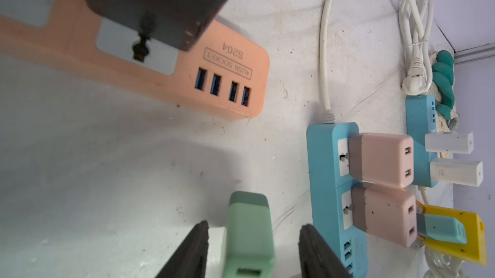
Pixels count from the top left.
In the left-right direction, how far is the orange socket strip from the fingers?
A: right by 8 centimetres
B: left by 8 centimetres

B

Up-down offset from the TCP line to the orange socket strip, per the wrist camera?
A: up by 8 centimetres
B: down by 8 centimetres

A

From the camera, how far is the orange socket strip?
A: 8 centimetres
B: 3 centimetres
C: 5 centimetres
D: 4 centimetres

A

